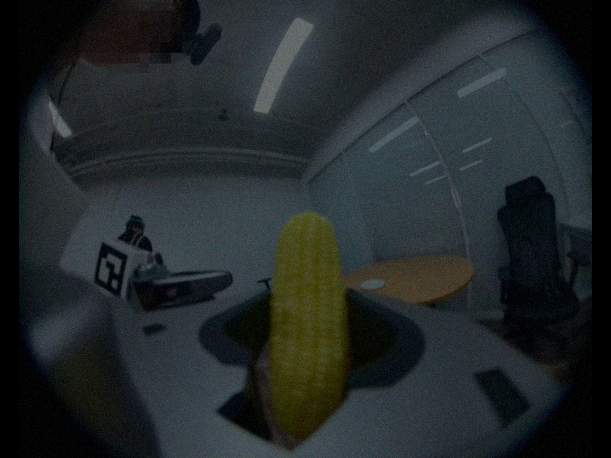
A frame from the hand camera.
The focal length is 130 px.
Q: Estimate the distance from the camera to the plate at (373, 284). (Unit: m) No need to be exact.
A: 0.7 m
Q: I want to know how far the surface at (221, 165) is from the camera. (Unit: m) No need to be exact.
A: 2.2 m
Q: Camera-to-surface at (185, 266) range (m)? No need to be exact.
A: 1.6 m
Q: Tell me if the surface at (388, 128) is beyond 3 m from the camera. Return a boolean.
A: False
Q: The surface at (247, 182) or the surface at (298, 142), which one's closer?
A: The surface at (247, 182)
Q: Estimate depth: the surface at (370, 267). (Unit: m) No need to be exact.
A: 1.3 m
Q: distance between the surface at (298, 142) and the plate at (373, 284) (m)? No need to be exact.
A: 3.1 m
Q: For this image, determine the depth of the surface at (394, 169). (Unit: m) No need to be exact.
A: 1.3 m
